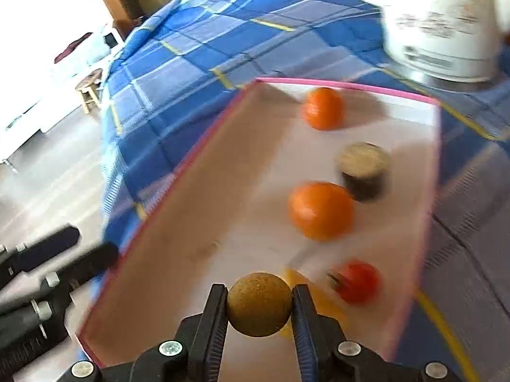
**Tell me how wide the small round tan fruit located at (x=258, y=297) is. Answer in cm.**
2.5

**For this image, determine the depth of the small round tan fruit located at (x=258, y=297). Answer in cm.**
10.6

